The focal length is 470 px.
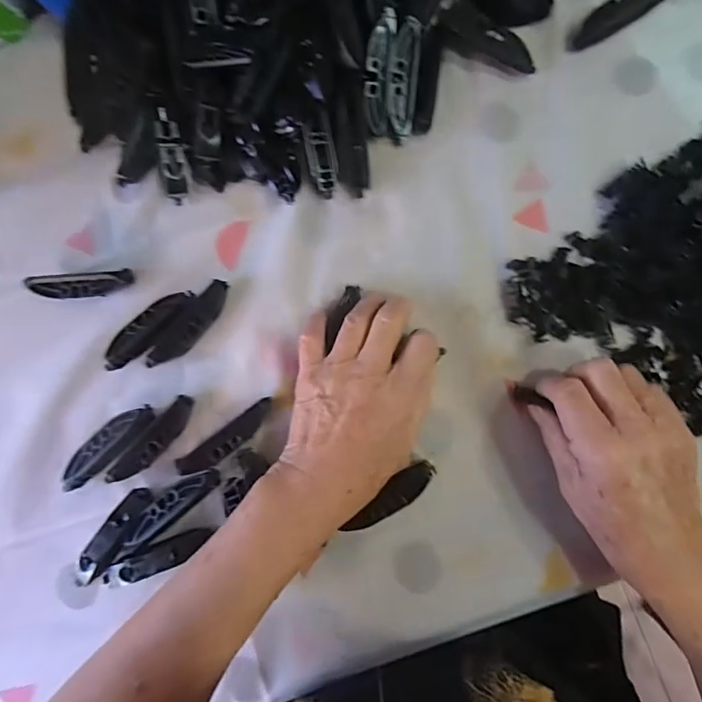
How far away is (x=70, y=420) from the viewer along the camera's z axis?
0.377 meters

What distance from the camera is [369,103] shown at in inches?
12.98

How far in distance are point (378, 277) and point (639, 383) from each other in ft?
0.610

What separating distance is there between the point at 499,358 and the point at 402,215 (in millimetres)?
129

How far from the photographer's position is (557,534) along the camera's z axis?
324 mm

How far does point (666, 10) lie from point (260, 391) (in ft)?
1.359

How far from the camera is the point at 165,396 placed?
0.370m

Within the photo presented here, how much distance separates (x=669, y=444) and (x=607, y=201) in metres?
0.175

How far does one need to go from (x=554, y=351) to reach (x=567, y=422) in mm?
67

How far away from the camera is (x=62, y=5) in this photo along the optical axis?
13.80 inches

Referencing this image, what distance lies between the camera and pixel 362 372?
30.1cm

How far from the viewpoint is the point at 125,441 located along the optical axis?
358 millimetres

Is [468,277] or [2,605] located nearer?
[468,277]

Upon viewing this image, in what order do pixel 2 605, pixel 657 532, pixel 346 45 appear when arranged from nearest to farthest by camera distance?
pixel 657 532, pixel 346 45, pixel 2 605

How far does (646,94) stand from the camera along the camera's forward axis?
327 millimetres

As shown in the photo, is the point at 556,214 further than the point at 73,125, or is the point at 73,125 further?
the point at 73,125

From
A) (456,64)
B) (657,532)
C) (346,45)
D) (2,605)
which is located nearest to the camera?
(657,532)

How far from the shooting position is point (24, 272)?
38.4cm

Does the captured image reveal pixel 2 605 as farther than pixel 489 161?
Yes

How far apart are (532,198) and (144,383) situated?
323mm

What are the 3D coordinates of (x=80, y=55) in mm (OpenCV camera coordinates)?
(-203, -225, 359)

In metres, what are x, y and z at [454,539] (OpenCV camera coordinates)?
(0.074, 0.129, 0.336)

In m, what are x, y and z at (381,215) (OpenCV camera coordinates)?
(0.025, -0.104, 0.353)
